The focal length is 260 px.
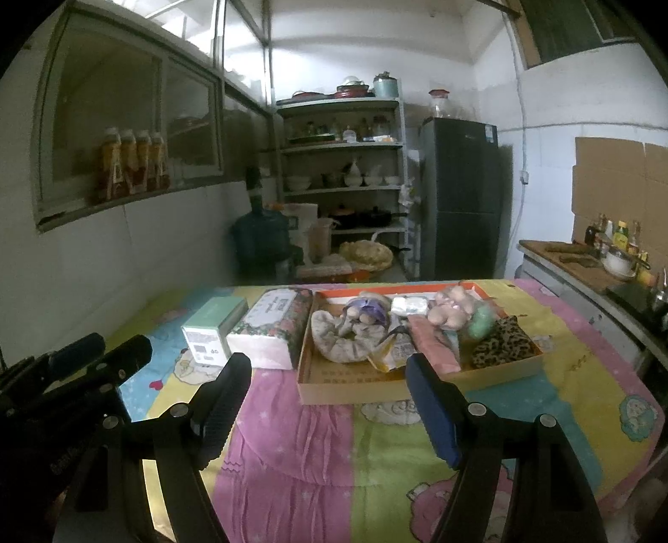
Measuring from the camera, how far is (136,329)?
1.379 ft

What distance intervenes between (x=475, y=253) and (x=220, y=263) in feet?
6.213

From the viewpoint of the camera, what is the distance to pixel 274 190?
1.901 meters

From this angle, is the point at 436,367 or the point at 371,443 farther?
the point at 436,367

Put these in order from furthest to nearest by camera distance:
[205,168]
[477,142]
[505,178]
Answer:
[505,178], [477,142], [205,168]

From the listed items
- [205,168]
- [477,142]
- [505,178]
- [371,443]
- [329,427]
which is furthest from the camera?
[505,178]

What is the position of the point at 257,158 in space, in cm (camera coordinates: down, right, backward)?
(-83.0, -54.9, -172.4)

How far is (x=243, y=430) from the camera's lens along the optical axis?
0.223 meters

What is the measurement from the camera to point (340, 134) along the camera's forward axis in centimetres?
208.1

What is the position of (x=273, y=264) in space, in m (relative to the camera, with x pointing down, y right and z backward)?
(-0.030, -0.260, -1.110)

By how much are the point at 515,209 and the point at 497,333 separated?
6.648ft

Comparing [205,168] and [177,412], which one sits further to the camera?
[205,168]

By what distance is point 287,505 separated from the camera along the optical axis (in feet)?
0.476

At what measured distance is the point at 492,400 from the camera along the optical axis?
22.4 centimetres

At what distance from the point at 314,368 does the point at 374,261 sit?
3.578 feet

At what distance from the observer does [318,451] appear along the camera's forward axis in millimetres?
198

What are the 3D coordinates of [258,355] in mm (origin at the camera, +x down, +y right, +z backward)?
(104, -95, -305)

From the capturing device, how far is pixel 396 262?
4.881ft

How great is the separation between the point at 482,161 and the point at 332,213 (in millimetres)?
1287

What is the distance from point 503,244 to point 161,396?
8.153 ft

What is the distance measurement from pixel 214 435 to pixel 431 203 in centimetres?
210.0

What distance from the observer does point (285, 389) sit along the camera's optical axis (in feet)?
0.917

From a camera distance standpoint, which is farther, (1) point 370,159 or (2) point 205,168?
(1) point 370,159
